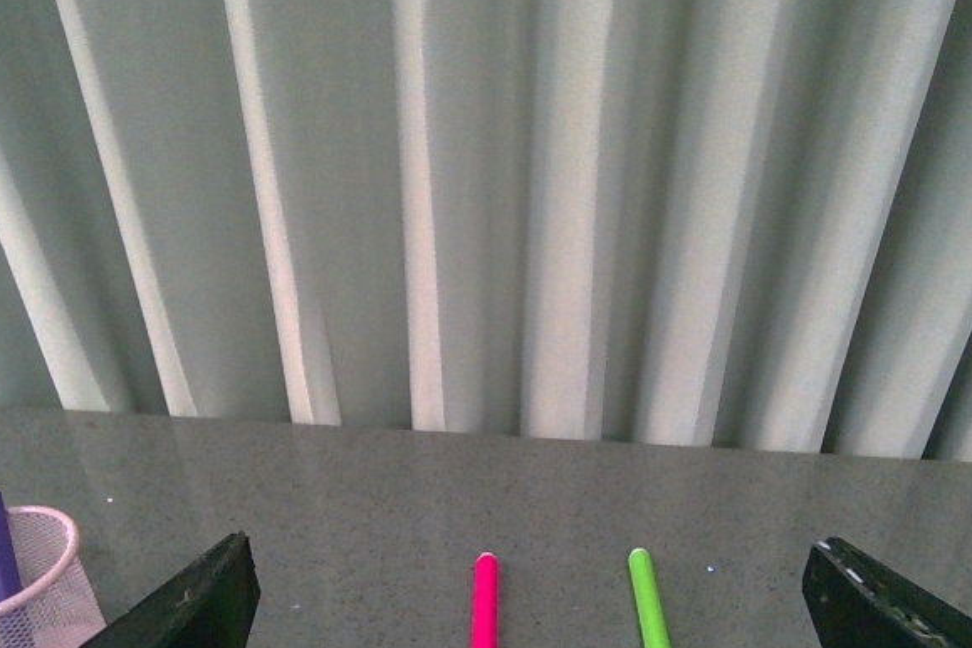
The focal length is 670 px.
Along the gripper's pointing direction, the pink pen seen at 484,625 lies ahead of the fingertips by 22.0 centimetres.
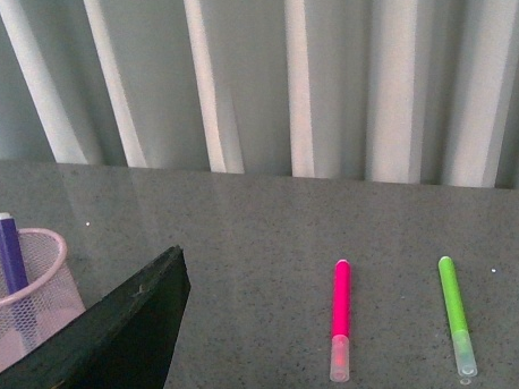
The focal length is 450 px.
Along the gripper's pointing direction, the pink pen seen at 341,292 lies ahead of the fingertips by 24.2 centimetres.
